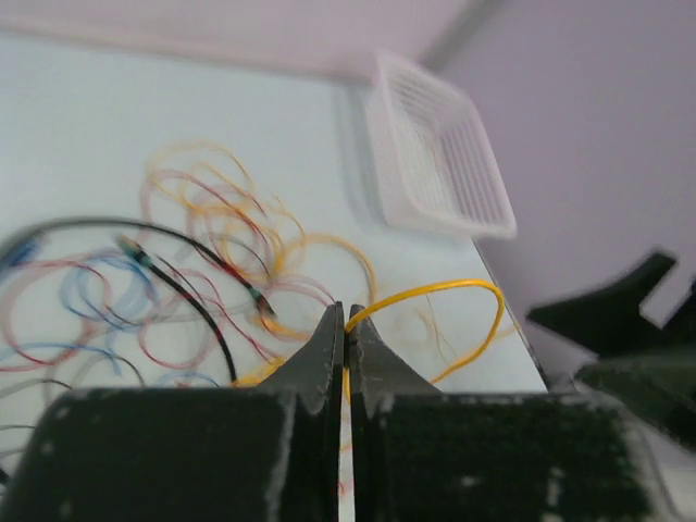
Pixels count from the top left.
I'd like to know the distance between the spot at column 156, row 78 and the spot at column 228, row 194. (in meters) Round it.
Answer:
About 0.20 m.
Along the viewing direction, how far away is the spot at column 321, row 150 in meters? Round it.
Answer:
About 0.72 m.
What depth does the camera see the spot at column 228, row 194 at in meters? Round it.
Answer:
About 0.58 m.
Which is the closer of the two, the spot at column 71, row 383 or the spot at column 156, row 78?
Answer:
The spot at column 71, row 383.
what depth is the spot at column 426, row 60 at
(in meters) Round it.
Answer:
About 0.93 m.
